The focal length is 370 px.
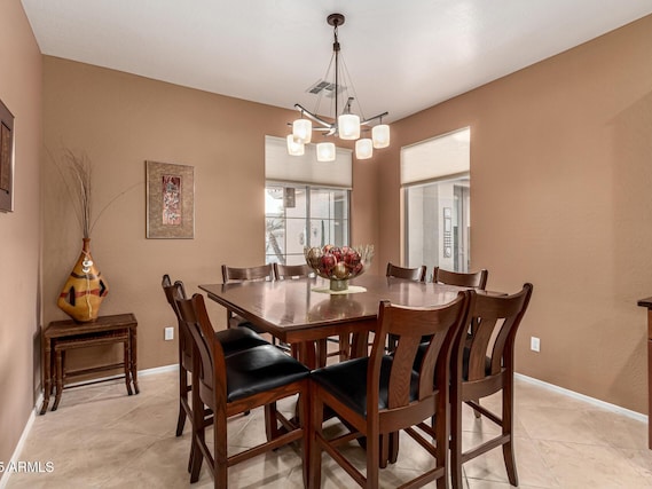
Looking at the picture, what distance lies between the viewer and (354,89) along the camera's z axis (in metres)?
3.72

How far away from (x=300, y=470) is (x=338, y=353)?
1.17 metres

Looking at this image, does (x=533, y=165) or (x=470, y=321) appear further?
(x=533, y=165)

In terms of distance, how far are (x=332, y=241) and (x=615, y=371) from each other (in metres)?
3.05

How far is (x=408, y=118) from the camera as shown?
449cm

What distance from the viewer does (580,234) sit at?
2809 millimetres

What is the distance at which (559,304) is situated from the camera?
9.67 ft

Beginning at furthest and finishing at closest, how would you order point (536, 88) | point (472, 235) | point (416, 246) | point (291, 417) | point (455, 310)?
point (416, 246) > point (472, 235) > point (536, 88) > point (291, 417) > point (455, 310)

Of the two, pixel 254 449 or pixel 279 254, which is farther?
pixel 279 254

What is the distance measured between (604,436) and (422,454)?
1.21m

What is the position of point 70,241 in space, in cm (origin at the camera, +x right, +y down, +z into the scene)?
(-214, -3, 320)

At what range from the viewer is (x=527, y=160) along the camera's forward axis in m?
3.17

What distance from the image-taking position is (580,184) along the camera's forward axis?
2803 millimetres

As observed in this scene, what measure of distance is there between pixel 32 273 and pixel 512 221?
152 inches

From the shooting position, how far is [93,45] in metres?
2.94

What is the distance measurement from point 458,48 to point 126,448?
3.60m

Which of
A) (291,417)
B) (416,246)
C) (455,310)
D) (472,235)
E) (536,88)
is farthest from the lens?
(416,246)

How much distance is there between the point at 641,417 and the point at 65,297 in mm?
4274

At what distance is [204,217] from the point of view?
12.4 ft

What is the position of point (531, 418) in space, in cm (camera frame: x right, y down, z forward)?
(142, 121, 253)

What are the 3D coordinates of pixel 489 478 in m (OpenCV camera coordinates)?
(0.85, 1.21, 1.89)

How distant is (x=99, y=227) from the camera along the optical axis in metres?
3.31
